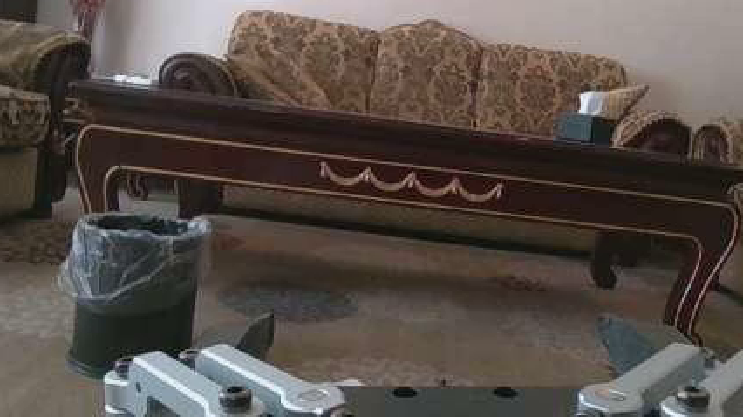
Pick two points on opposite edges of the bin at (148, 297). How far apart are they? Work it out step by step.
True span ~ 21.0 cm
Edge pixels: (72, 291), (195, 301)
Apparent span = sqrt((195 - 72)**2 + (301 - 291)**2) = 123 px
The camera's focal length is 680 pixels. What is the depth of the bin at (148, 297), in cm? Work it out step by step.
Depth = focal length * true span / apparent span = 680 * 21.0 / 123 = 116.1 cm
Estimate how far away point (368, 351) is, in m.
1.484
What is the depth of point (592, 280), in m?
2.466
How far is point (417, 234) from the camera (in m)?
2.857
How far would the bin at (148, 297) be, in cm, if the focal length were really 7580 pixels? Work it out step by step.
Depth = focal length * true span / apparent span = 7580 * 21.0 / 123 = 1294.1 cm
